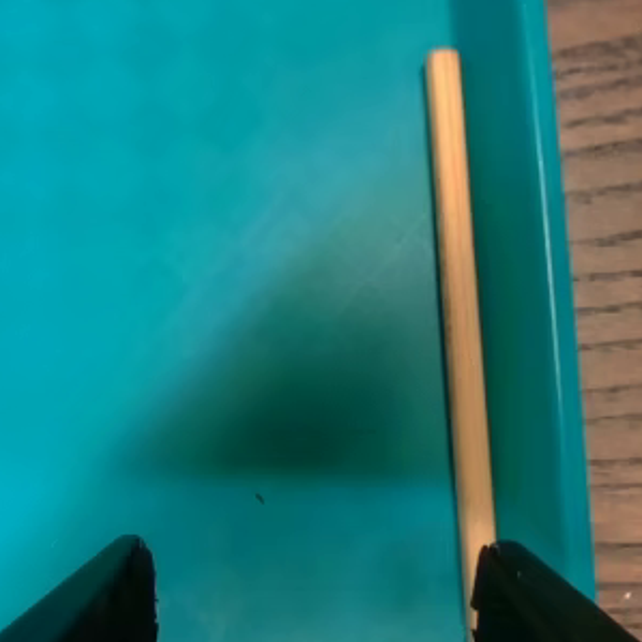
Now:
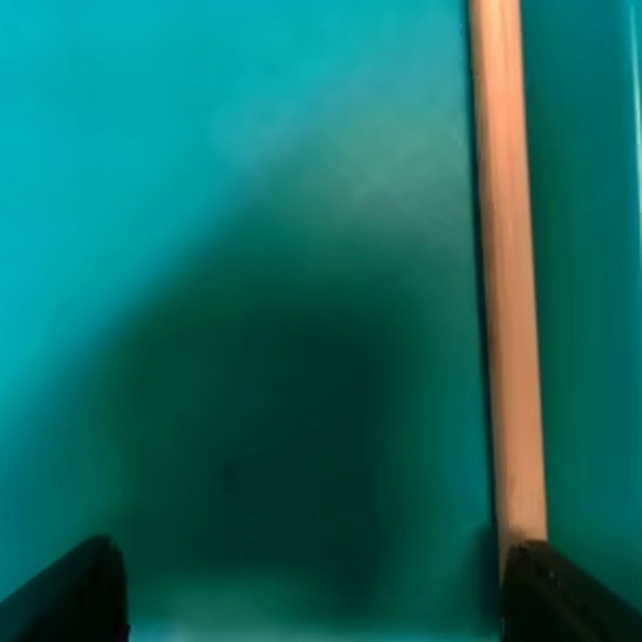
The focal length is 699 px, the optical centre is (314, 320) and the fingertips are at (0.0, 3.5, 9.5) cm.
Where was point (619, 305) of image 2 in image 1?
[540, 371]
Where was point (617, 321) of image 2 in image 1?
[539, 382]
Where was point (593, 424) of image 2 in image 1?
[525, 458]
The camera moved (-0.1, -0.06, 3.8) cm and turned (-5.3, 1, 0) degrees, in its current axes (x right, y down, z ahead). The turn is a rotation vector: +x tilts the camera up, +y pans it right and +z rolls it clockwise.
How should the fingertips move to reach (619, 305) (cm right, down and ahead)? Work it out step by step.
In image 1: (540, 371)
Lens distortion: small
Without the rotation = (540, 371) rotated by (5.3, -1, 0) degrees = (526, 306)
Parallax in x = 526 - 619 = -93 px
Pixels from centre = 526 - 314 = 212 px
Depth = (focal length × move right - pixels from centre × move ahead) / parallax = (699 × (-0.1) - 212 × 3.8) / (-93) = (-69.9 - 805.6) / (-93) = -875.5 / (-93) = 9.4 cm
Right of the camera = (x - centre x) × depth / focal length = (619 - 314) × 9.4 / 699 = 4.1 cm
Down from the camera = (y - centre y) × depth / focal length = (305 - 320) × 9.4 / 699 = -0.2 cm
Offset = (right, down, depth) - fingertips = (4.1, -0.2, 9.4) - (0.0, 3.5, 9.5) = (4.1, -3.7, -0.1) cm
Would closing now pinch that exact spot? no
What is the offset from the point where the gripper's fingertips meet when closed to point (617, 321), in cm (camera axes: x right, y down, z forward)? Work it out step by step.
In image 1: (539, 382)
Lens distortion: small
Without the rotation = (539, 382) rotated by (5.3, -1, 0) degrees = (525, 317)
Parallax in x = 525 - 617 = -92 px
Pixels from centre = 525 - 314 = 211 px
Depth = (focal length × move right - pixels from centre × move ahead) / parallax = (699 × (-0.1) - 211 × 3.8) / (-92) = (-69.9 - 801.8) / (-92) = -871.7 / (-92) = 9.5 cm
Right of the camera = (x - centre x) × depth / focal length = (617 - 314) × 9.5 / 699 = 4.1 cm
Down from the camera = (y - centre y) × depth / focal length = (321 - 320) × 9.5 / 699 = 0.0 cm
Offset = (right, down, depth) - fingertips = (4.1, 0.0, 9.5) - (0.0, 3.5, 9.5) = (4.1, -3.5, 0.0) cm
Would closing now pinch that exact spot? no
